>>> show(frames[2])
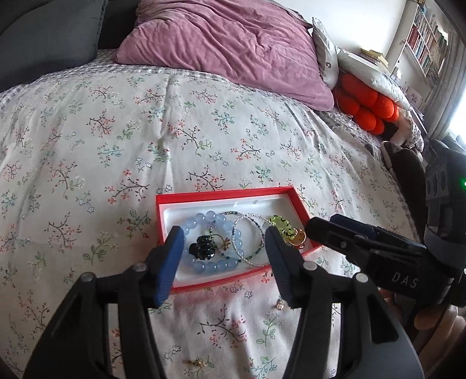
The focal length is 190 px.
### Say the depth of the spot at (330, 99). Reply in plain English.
Estimated at 25.0 inches.

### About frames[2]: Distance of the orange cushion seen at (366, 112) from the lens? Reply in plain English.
26.5 inches.

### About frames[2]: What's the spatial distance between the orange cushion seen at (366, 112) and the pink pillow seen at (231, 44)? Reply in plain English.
Estimated: 27.1 inches.

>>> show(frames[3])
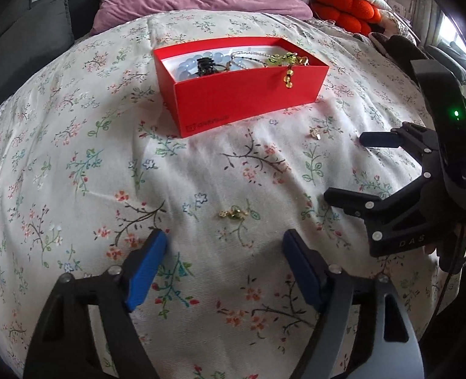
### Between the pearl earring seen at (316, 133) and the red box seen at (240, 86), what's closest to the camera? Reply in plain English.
The red box, it seems.

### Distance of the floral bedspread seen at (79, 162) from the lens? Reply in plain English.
Approximately 5.1 inches.

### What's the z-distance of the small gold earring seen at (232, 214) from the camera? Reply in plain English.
Roughly 5.0 inches from the viewpoint.

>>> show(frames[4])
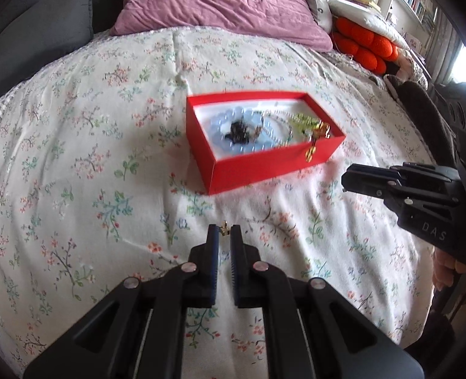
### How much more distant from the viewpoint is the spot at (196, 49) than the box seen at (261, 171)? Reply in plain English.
It's 4.0 inches farther away.

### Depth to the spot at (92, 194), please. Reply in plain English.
6.0 inches, roughly.

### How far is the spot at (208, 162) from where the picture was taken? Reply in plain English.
The spot at (208, 162) sits about 6.1 inches away.

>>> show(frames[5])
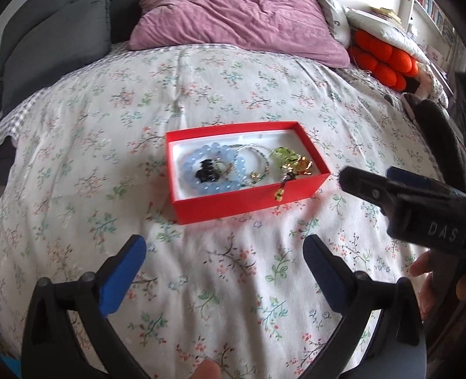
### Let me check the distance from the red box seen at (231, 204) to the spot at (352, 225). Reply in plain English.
Roughly 6.9 inches.

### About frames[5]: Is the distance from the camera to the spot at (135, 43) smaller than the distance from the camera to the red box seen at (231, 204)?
no

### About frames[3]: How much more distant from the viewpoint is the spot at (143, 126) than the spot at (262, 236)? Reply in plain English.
The gap is 1.1 inches.

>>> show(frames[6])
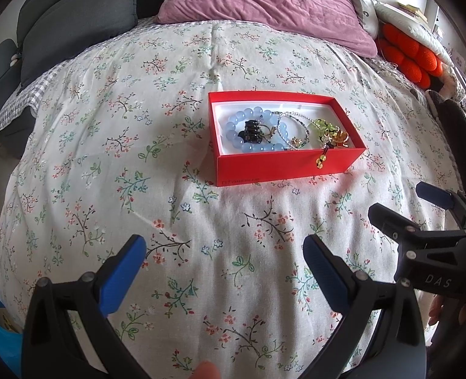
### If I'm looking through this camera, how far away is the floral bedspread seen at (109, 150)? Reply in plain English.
8.0 inches from the camera.

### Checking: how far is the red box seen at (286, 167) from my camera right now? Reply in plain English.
Maybe 7.3 inches.

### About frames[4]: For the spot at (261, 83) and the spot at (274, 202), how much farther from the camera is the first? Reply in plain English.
by 4.3 inches

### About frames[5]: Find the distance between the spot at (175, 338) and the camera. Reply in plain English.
It's 5.2 inches away.

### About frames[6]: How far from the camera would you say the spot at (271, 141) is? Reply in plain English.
Roughly 7.5 inches.

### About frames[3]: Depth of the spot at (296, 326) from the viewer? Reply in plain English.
Roughly 3.5 inches.

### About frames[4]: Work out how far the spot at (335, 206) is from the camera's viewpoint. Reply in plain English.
8.0 inches from the camera.

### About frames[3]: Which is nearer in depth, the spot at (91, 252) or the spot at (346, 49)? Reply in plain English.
It's the spot at (91, 252).

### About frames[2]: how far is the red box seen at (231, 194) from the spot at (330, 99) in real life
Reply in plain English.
Somewhere around 27.6 inches.

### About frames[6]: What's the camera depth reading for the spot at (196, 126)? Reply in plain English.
Looks like 9.2 inches.

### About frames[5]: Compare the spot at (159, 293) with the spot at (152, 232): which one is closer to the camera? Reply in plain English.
Closer: the spot at (159, 293)

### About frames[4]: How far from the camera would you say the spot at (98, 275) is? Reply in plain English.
I'd say 4.7 inches.

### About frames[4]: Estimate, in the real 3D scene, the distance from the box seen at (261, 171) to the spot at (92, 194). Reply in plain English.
Just about 6.9 inches.

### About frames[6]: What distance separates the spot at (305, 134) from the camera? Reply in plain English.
Roughly 8.0 inches from the viewpoint.

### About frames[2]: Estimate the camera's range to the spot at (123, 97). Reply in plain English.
I'd estimate 10.9 inches.

